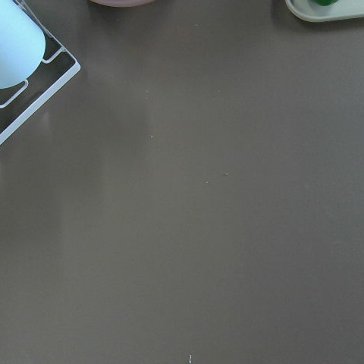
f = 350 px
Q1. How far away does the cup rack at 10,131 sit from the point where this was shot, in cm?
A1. 39.2 centimeters

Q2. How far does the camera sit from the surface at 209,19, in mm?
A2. 403 millimeters

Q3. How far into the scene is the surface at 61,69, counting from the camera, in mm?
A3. 395 millimeters

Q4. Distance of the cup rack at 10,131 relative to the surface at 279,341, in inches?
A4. 14.5 inches

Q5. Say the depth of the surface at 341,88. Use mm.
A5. 388 millimeters

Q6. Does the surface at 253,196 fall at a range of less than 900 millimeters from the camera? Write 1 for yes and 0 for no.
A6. 1

